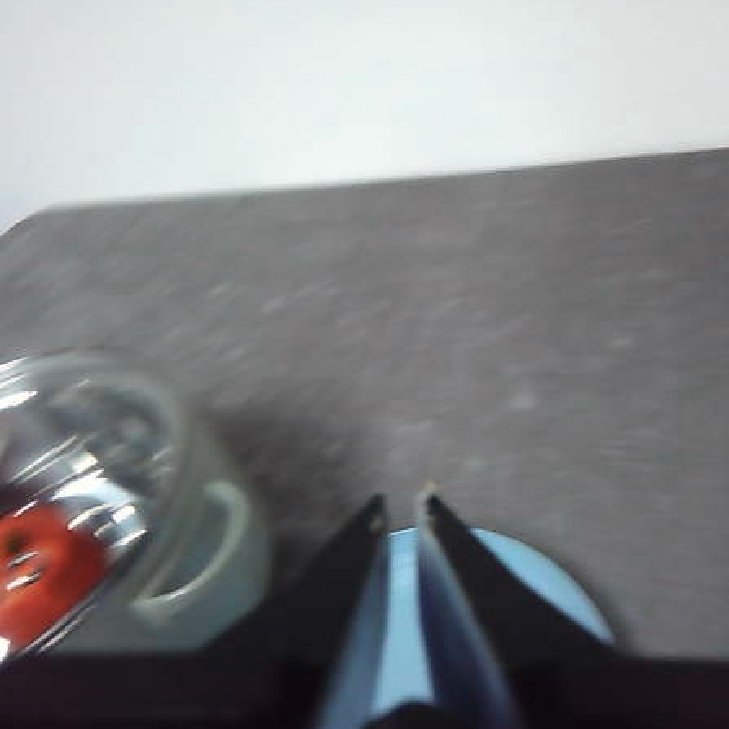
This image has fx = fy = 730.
left or right the pumpkin: Left.
the pumpkin up/down offset (gripper frame): 0.166 m down.
the pumpkin distance along gripper axis: 0.212 m.
